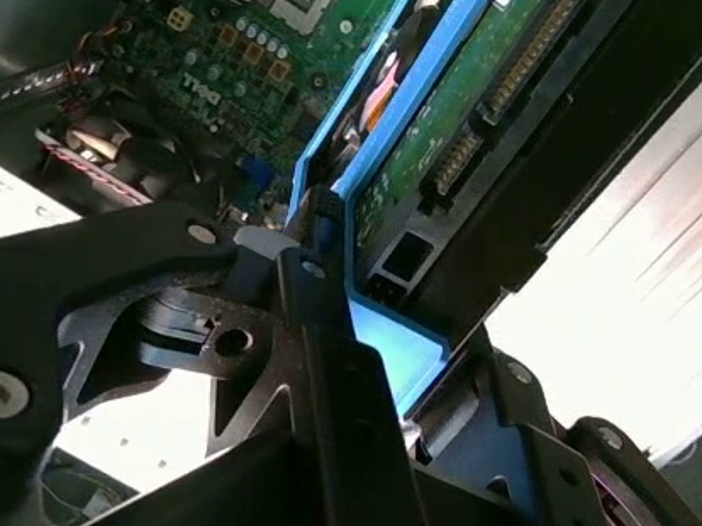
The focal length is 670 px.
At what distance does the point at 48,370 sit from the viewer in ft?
0.236

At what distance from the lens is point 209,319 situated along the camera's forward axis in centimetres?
11.1

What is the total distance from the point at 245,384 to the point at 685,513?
0.076m

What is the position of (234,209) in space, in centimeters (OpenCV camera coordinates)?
(-7.2, -3.3, 41.8)

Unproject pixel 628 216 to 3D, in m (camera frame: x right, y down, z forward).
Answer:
(0.186, -0.031, 0.456)

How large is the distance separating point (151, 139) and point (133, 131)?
0.035 feet

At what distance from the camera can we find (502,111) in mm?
116

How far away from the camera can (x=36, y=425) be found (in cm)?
6.6

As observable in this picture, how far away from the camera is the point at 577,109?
112 mm

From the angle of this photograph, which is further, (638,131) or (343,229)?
(343,229)

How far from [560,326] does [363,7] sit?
26.3 centimetres

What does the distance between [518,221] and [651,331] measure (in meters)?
0.418

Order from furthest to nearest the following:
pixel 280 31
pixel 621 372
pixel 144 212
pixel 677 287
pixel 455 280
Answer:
pixel 621 372
pixel 677 287
pixel 280 31
pixel 455 280
pixel 144 212

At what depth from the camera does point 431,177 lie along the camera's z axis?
12.3 cm

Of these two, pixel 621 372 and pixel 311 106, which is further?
pixel 621 372

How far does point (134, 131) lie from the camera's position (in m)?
0.373

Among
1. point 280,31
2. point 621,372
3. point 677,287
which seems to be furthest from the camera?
point 621,372

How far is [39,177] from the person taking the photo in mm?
315

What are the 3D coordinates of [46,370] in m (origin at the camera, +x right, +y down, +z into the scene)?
(-0.033, 0.012, 0.072)

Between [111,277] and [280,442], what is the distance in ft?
0.106

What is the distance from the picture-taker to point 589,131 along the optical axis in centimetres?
11.3

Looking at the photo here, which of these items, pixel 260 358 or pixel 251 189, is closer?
pixel 260 358

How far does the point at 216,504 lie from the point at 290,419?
0.020 meters
